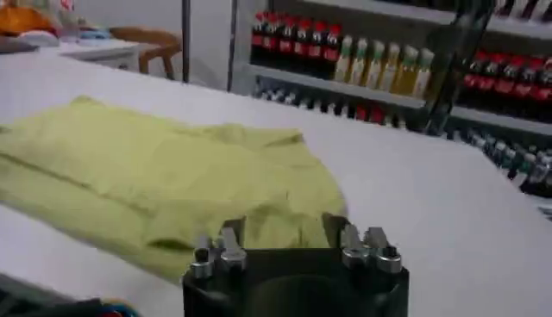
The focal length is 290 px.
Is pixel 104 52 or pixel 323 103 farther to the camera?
pixel 323 103

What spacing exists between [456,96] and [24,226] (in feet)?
4.58

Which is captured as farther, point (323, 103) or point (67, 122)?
point (323, 103)

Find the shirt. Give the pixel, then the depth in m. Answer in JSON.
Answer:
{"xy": [155, 164], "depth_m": 0.403}

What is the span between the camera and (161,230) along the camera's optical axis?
290 mm

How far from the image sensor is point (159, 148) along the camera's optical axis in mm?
442

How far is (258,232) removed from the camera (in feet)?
1.02

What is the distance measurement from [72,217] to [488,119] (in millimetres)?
1530

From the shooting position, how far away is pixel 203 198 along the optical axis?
13.74 inches

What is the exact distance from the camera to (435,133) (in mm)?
1258

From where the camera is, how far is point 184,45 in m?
2.09

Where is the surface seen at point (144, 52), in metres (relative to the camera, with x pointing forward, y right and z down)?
(1.447, -0.688, -0.567)

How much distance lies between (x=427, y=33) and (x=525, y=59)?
1.519 ft

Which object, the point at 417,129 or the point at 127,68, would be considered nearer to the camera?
the point at 127,68

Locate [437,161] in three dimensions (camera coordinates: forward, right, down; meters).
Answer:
(0.554, 0.310, -0.005)

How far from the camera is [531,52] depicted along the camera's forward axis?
1374mm

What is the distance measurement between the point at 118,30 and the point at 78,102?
5.395ft

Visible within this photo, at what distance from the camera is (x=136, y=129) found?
485 mm
